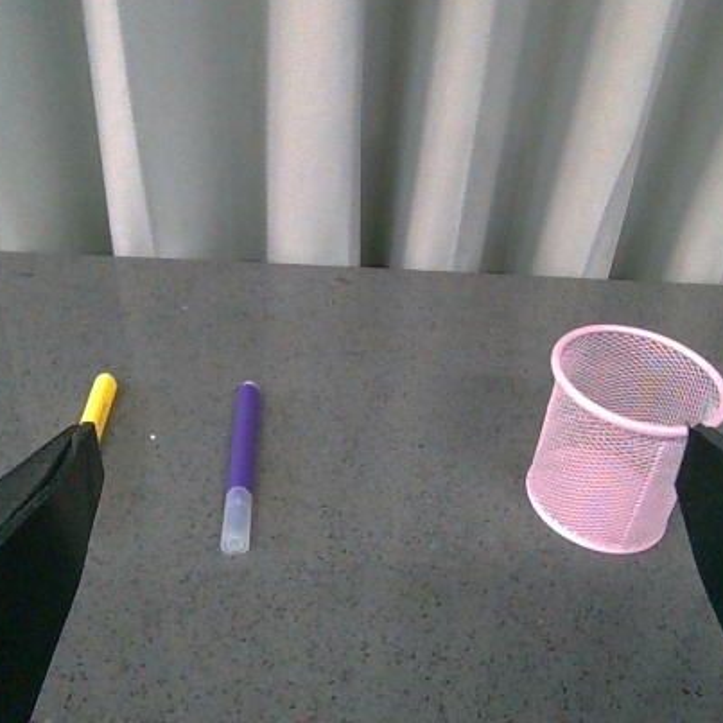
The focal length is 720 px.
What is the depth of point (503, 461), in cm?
45.4
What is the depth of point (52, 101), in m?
0.622
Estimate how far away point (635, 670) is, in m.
0.336
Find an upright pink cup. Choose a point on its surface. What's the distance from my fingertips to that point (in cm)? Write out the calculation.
Where the fingertips would meet: pixel (379, 454), depth ≈ 10.2 cm
Upright pink cup: pixel (627, 440), depth ≈ 34.7 cm
Ahead = object depth - fingertip depth = 34.7 - 10.2 = 24.5 cm
Right of the fingertips ≈ 14.2 cm
Down from the fingertips ≈ 4.5 cm
Distance = √(ahead² + right² + down²) = √(24.5² + 14.2² + 4.5²) = 28.7 cm
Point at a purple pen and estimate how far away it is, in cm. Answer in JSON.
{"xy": [241, 467], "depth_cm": 42.9}
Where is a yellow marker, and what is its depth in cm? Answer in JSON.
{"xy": [99, 402], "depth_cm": 47.1}
